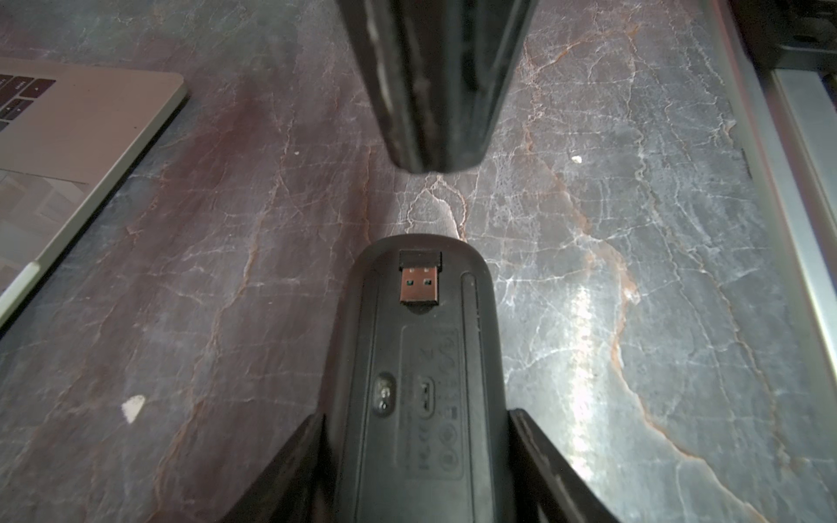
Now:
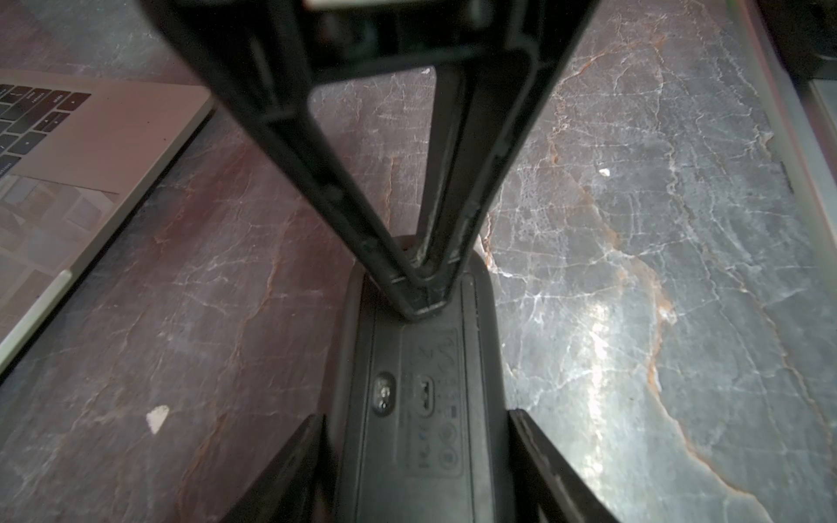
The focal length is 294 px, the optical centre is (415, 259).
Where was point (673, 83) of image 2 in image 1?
[645, 71]
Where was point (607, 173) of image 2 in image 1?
[579, 160]
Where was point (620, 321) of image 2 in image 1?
[587, 302]
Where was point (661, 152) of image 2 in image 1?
[631, 140]
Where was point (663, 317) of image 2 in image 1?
[628, 297]
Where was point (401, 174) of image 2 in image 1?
[379, 162]
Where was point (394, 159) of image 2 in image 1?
[371, 147]
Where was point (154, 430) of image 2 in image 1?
[130, 420]
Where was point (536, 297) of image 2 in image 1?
[509, 281]
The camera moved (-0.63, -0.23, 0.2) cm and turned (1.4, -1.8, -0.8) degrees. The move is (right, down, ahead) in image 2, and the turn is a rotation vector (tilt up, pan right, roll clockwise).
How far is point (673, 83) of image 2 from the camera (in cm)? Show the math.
Match in image 1: (645, 71)
Lens distortion: small, but non-square pixels can throw off triangulation
Estimated depth: about 16.7 cm
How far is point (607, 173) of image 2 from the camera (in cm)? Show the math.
Match in image 1: (579, 160)
Lens distortion: small
Corrected for the turn = (579, 160) rotated by (-1.4, 1.8, 0.8) degrees = (591, 169)
Shift in x = 591 - 607 = -16 px
Pixels from centre = 591 - 415 = 176 px
Depth = (focal length * move right - pixels from centre * move ahead) / shift = (294 * (-0.63) - 176 * 0.2) / (-16) = (-185.22 - 35.2) / (-16) = -220.42 / (-16) = 13.8 cm
